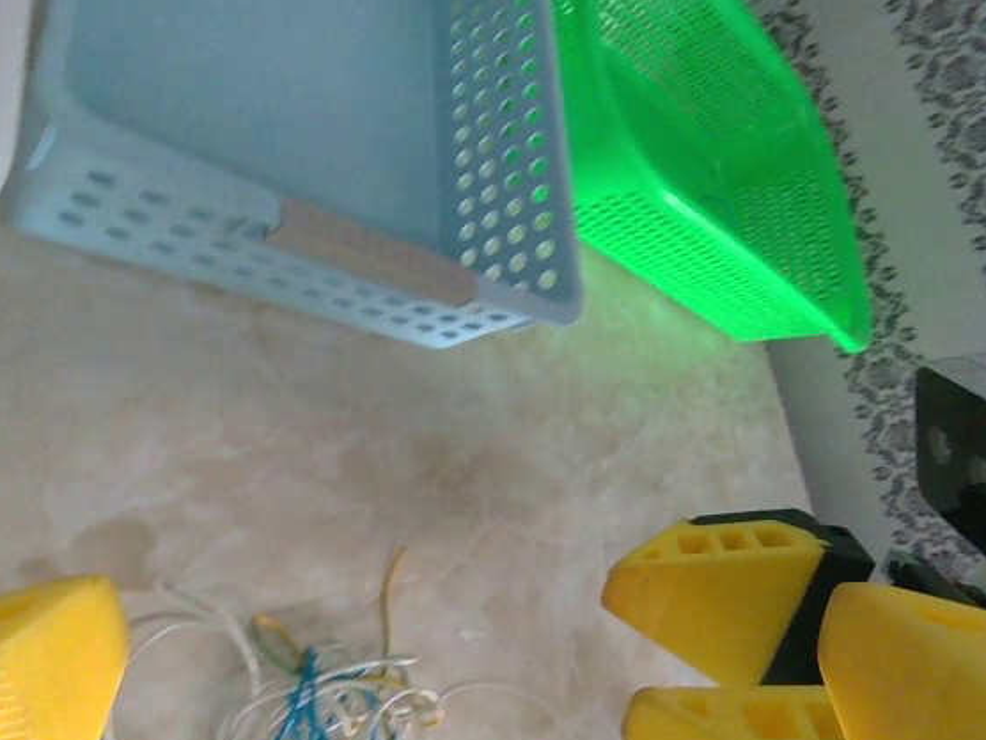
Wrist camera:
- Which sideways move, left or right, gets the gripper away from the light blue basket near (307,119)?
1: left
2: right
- 2
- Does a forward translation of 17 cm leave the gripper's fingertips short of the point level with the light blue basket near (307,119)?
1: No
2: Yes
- 2
